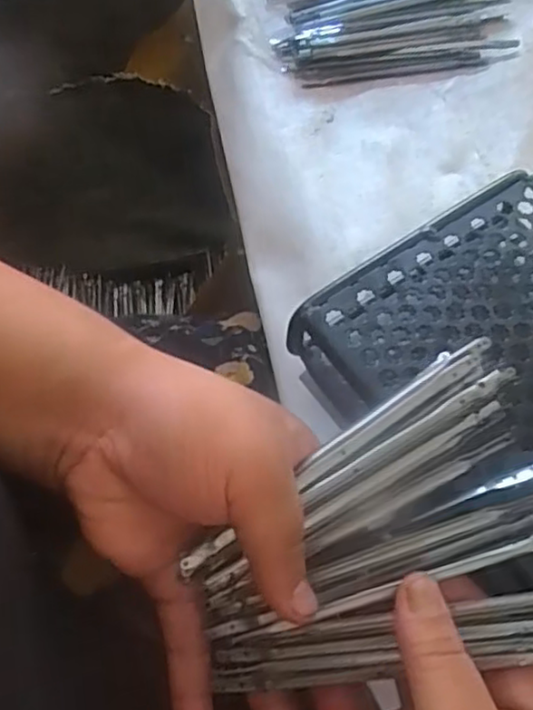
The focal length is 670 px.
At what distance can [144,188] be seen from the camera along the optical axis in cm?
90.1

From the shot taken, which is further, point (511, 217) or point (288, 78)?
point (288, 78)

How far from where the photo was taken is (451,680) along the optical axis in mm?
212

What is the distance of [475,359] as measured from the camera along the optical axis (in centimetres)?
26.0

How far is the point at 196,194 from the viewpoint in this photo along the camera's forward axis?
90.6cm

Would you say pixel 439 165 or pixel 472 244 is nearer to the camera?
pixel 472 244

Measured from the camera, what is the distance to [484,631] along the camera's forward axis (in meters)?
0.24

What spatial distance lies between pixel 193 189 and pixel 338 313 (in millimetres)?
655

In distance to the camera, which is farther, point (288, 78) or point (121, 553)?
point (288, 78)

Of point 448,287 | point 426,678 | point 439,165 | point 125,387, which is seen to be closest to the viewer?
point 426,678

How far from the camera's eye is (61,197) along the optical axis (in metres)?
0.91

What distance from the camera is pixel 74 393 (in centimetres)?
24.6

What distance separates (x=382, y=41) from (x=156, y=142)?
1.491 feet

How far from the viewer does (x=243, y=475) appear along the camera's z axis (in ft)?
0.74

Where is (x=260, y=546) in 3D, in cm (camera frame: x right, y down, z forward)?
(-0.2, 6.5, 23.4)

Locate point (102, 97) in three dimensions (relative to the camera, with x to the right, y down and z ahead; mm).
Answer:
(-204, -321, 810)

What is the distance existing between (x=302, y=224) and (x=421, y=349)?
0.515 feet

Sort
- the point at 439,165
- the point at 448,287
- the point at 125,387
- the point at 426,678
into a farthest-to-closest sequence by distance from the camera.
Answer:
the point at 439,165, the point at 448,287, the point at 125,387, the point at 426,678

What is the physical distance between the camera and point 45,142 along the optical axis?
85.6cm

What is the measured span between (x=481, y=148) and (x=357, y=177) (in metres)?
0.09

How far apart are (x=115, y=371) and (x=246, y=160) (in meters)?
0.25

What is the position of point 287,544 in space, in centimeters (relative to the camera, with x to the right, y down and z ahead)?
(0.7, 6.5, 23.6)

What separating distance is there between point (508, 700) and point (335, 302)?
0.16 m
